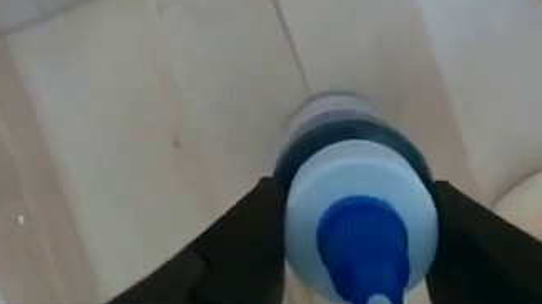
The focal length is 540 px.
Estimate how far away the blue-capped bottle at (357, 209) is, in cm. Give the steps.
Real span ≈ 2.4 cm
Opposite edges: (287, 218), (432, 200)
Span in the image = √((432 − 287)² + (218 − 200)²) = 146 px
Depth = focal length × real span ÷ span in the image = 540 × 2.4 ÷ 146 = 8.9 cm
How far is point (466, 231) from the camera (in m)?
0.08
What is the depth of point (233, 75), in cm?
18.5
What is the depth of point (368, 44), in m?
0.18
